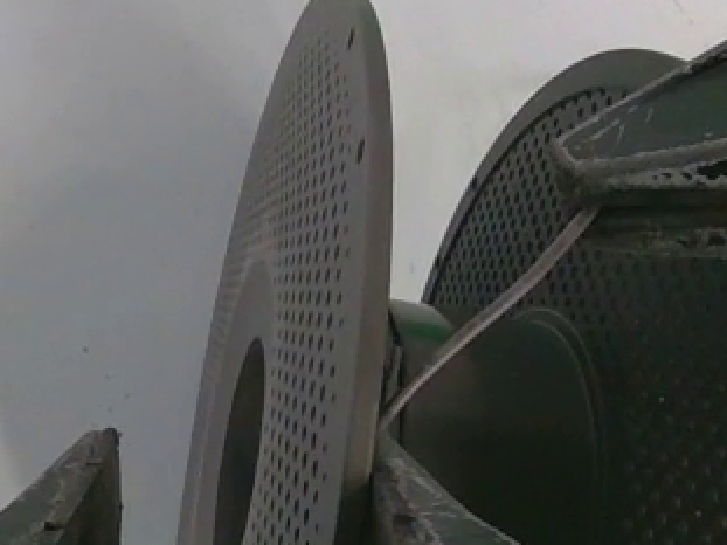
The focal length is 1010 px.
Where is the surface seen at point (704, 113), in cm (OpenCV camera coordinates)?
(4.1, -1.9, 13.1)

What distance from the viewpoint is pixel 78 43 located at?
331mm

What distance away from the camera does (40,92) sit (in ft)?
1.061

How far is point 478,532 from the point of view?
0.342 feet

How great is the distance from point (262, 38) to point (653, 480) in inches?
8.99

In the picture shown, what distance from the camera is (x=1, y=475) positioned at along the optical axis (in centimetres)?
29.3

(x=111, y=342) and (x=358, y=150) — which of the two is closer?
(x=358, y=150)

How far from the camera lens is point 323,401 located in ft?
0.439

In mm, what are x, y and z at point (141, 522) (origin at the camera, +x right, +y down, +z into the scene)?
(-69, 77, 300)

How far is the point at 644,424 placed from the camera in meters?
0.175

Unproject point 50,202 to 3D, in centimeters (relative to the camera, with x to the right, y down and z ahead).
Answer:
(-10.1, -2.2, 31.6)

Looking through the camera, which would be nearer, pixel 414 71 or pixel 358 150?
pixel 358 150

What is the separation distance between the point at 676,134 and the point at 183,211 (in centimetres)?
22.0

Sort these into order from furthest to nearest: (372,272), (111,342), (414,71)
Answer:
1. (414,71)
2. (111,342)
3. (372,272)

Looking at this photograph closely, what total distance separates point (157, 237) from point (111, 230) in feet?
0.050

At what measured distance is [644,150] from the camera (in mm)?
130

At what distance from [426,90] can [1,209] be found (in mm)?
151

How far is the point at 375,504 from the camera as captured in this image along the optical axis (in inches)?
5.09

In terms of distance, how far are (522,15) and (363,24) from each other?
234 millimetres

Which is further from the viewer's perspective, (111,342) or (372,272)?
(111,342)

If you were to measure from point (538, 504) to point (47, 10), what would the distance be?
23.7 cm

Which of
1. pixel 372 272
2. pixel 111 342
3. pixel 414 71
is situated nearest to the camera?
pixel 372 272

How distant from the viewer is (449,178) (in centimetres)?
35.5
